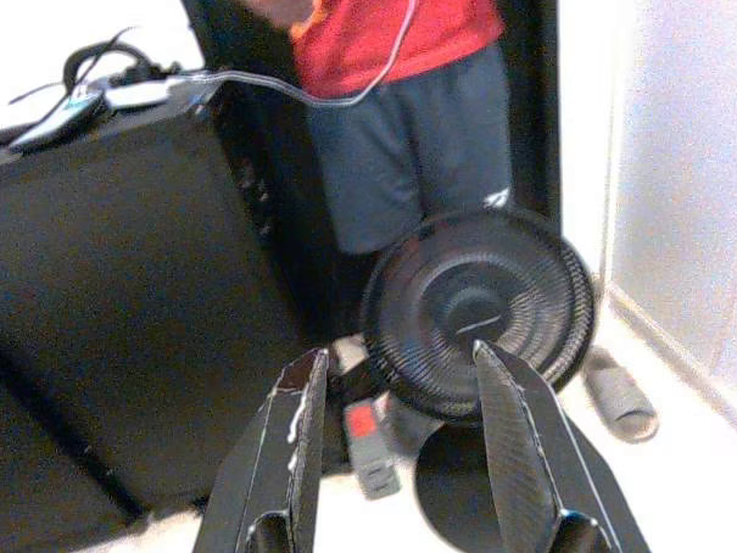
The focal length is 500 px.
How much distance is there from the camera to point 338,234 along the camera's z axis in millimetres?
992

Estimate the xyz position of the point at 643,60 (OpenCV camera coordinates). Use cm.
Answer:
(53.6, -42.2, 97.0)

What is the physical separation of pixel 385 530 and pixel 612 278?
2.790ft

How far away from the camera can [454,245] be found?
0.718m

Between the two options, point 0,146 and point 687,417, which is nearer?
point 0,146

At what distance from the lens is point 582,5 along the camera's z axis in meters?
1.006

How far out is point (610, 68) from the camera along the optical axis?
1.064m

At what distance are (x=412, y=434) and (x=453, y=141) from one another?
67.6 centimetres

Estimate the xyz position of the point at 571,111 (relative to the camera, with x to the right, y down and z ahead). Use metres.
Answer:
(0.456, -0.370, 1.117)

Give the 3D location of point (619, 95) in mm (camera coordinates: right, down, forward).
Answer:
(541, -390, 1073)

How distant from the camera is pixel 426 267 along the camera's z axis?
72.5 centimetres

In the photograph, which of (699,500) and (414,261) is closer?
(414,261)

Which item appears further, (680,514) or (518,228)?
(680,514)

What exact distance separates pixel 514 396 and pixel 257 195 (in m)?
0.726

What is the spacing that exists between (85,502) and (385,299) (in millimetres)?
759

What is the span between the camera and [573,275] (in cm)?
72.3

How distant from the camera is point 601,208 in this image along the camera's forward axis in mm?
1247

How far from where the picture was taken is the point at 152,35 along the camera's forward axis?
907 mm

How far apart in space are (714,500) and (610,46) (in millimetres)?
910

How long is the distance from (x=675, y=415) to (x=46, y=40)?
4.715 ft

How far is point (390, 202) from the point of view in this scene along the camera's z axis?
91.5 cm
